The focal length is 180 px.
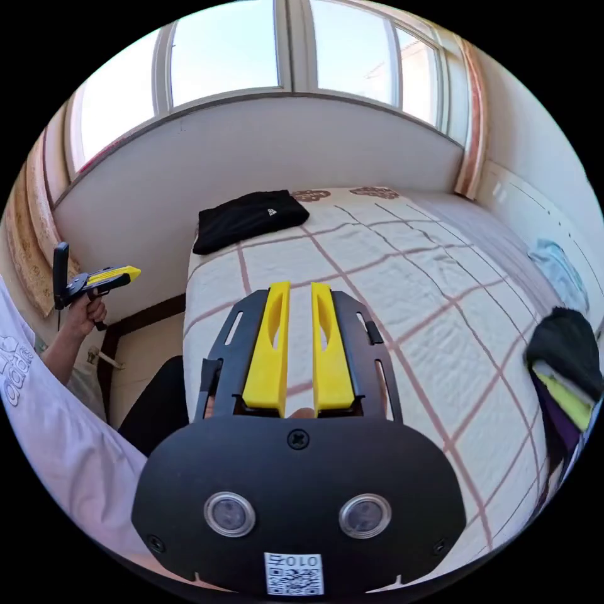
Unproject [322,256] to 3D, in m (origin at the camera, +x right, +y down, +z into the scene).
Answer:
(0.050, -0.131, 0.436)

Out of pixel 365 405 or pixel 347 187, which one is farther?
pixel 347 187

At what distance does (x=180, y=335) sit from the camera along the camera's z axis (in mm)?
1116

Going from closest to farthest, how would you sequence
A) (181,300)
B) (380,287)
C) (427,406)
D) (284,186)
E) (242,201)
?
(427,406) < (380,287) < (242,201) < (284,186) < (181,300)

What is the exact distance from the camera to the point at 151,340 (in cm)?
108.4

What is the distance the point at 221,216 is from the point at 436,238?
2.620ft

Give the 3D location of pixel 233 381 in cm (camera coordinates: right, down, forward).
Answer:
(-2.8, 3.0, 6.5)

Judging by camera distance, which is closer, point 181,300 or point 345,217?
point 345,217

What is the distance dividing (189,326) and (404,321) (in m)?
0.443

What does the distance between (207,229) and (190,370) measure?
46.3 centimetres

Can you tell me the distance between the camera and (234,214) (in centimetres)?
54.3

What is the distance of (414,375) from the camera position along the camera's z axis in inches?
9.46

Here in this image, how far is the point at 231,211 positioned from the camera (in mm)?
565

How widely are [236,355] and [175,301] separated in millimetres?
1411

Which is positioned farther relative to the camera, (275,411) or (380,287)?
(380,287)

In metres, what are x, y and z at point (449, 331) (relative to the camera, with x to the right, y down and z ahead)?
(0.299, 0.048, 0.282)

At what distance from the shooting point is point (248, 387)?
0.210 ft

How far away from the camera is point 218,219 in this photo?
1.789 feet

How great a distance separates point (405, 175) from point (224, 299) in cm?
133.6

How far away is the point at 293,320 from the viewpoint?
1.022 feet

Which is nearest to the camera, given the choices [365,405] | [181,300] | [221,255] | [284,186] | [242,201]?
[365,405]

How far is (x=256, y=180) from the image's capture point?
71.6 cm

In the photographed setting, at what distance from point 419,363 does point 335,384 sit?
270 mm
